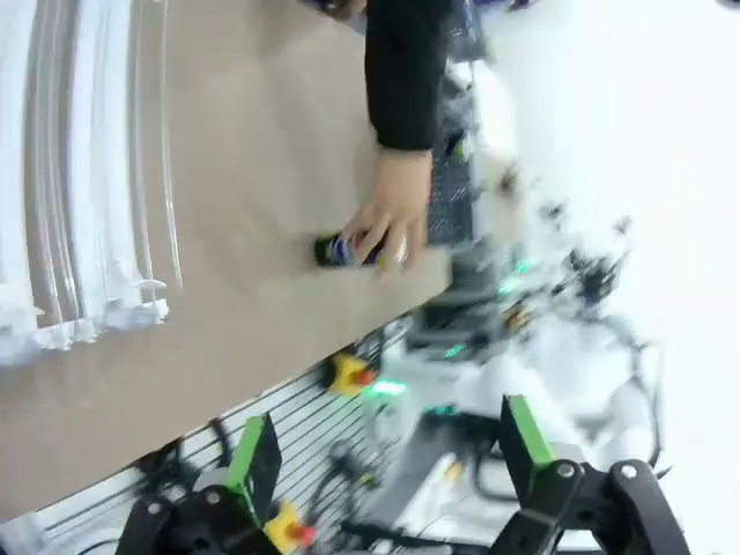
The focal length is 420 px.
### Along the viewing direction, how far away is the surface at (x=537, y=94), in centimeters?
Estimated at 415.5 cm.

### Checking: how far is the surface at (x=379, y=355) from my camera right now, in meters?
1.054 m from the camera.

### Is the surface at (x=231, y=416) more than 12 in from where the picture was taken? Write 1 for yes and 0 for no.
1

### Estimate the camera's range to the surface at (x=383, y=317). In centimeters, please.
83.7 cm.

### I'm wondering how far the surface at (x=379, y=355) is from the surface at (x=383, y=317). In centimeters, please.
Approximately 24.2 cm.

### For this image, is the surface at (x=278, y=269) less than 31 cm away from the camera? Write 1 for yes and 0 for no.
0

